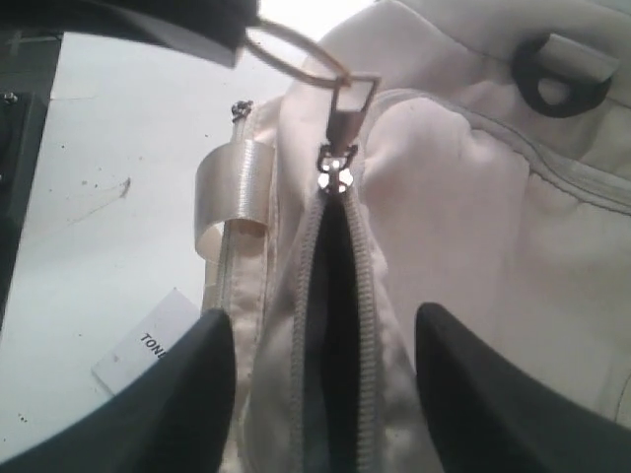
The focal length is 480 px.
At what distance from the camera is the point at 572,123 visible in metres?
0.260

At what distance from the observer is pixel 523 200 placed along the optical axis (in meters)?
0.258

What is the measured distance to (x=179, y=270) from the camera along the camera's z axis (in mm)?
333

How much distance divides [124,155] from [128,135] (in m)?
0.019

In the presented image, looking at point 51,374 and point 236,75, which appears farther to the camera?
point 236,75

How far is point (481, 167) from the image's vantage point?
24.6cm

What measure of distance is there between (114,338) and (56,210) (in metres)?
0.110

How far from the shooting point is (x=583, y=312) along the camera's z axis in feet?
0.828

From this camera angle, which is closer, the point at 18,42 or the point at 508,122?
the point at 508,122

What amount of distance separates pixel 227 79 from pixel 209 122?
49 mm

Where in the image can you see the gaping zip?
(340, 326)

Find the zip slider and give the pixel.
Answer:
(335,170)

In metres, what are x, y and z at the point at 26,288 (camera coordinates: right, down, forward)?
(-0.191, 0.048, 0.325)

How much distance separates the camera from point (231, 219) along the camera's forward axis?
187 millimetres

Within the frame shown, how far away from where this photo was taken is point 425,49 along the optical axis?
0.245 metres

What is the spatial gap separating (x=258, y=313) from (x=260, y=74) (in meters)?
0.296

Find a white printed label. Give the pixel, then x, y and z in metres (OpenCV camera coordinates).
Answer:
[149,349], at (-0.104, 0.084, 0.307)

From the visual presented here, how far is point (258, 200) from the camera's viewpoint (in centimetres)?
18.9

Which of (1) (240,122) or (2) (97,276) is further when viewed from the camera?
(2) (97,276)

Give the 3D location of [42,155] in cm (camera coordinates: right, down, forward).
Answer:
(-20.9, -4.6, 37.6)
